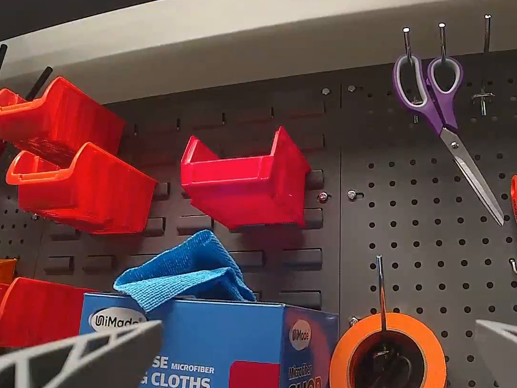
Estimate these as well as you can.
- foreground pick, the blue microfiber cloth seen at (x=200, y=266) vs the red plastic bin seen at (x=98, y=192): blue microfiber cloth
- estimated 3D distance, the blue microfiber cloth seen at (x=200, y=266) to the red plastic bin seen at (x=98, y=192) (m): 0.192
